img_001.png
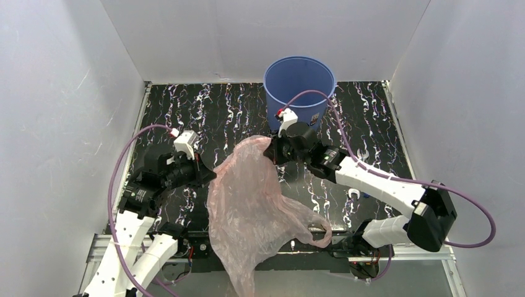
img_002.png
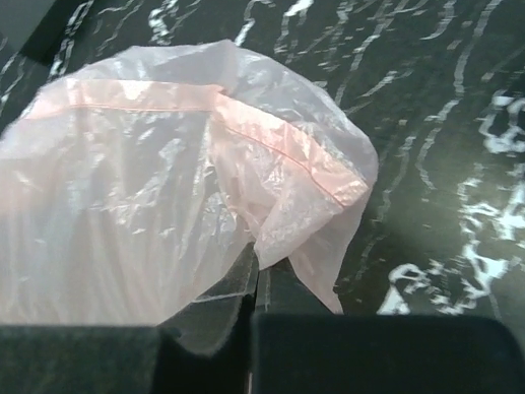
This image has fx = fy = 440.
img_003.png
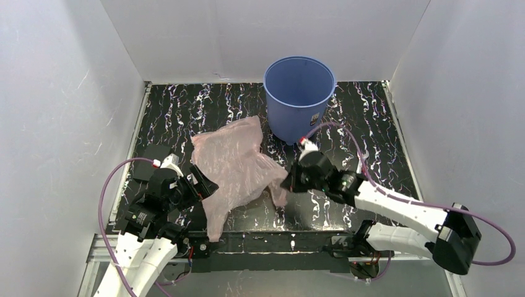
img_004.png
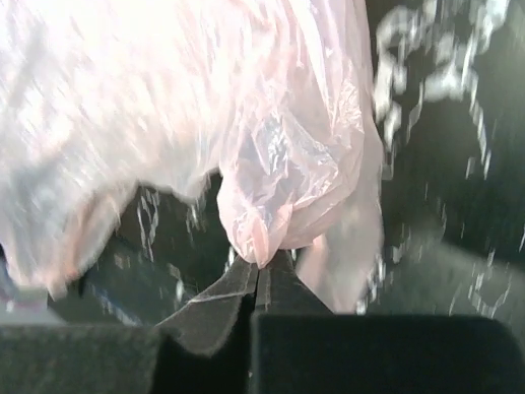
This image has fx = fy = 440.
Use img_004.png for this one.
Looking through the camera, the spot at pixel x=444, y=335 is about 3.2 centimetres away.
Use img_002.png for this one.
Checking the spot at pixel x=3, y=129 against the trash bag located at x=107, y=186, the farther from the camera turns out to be the spot at pixel x=3, y=129.
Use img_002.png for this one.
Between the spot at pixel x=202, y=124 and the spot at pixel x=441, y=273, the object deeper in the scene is the spot at pixel x=441, y=273.
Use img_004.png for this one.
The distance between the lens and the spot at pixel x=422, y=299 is 23.6 centimetres.
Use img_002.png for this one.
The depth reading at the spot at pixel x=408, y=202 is 30.6 centimetres.
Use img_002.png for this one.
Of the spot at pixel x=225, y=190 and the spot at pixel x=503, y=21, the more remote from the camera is the spot at pixel x=503, y=21.
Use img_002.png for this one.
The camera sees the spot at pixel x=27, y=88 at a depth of 48.9 centimetres.
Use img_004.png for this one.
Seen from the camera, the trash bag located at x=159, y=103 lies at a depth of 27.7 centimetres.
